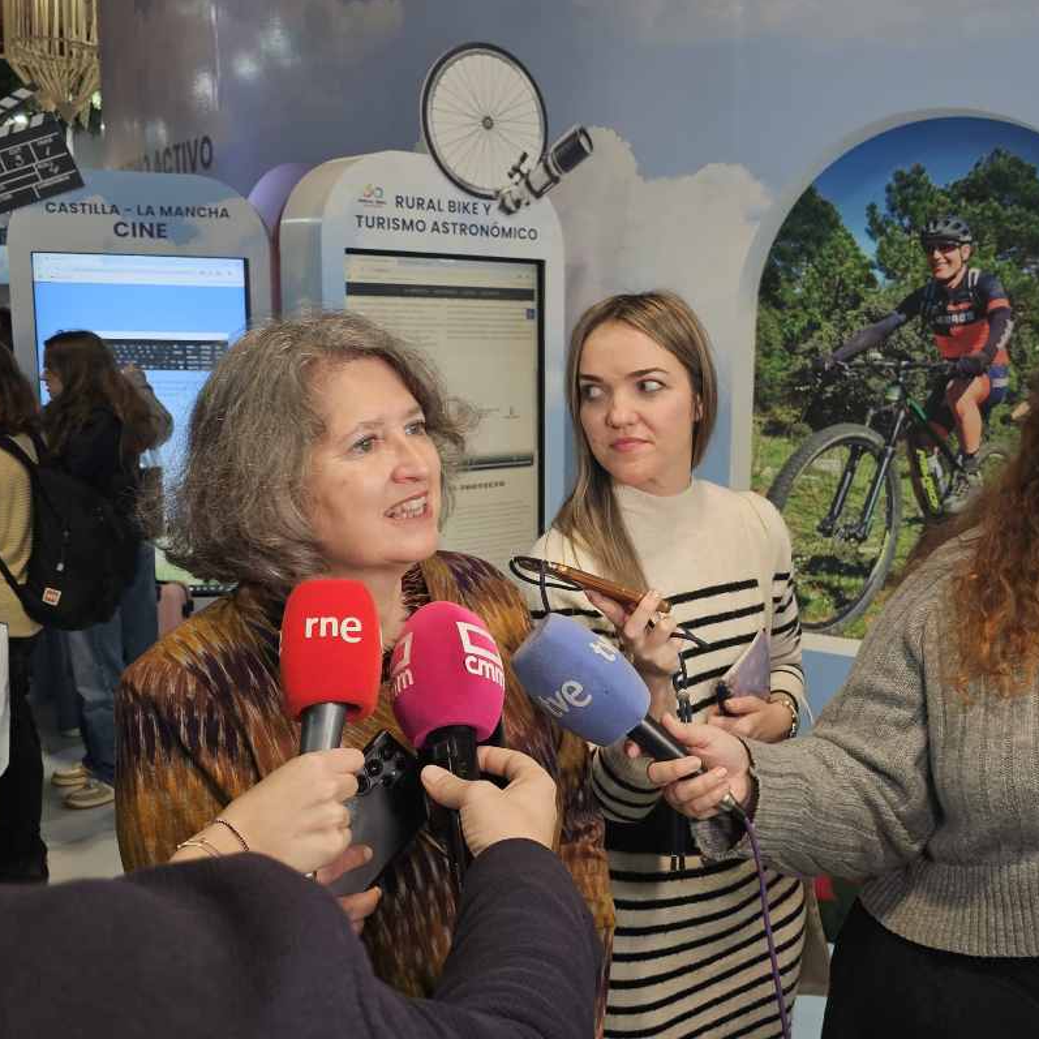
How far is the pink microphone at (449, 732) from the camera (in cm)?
112.9
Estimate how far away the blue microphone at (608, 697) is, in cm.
132.0
